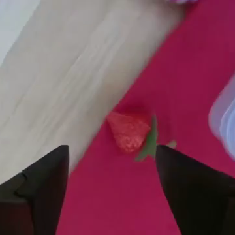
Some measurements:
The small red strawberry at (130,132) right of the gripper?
Yep

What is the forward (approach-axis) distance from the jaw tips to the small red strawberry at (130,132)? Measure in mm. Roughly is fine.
53

